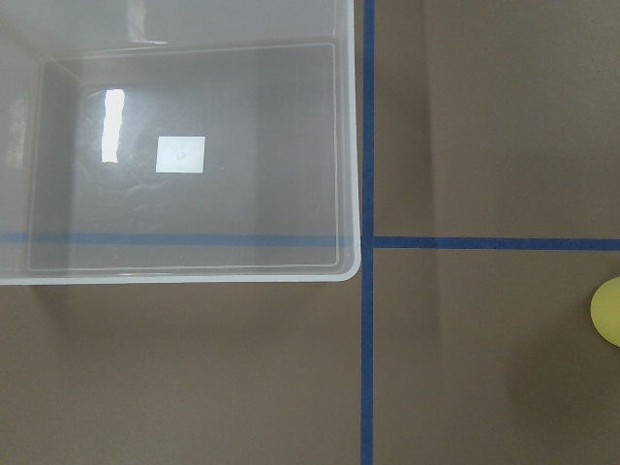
- Tell me if the small white label at pixel column 179, row 154 would slide into a 0.031 m opening without touching the sides. Yes or no?
- No.
- Please report the distance between the lens and the small white label at pixel column 179, row 154.
- Estimated at 0.418 m.
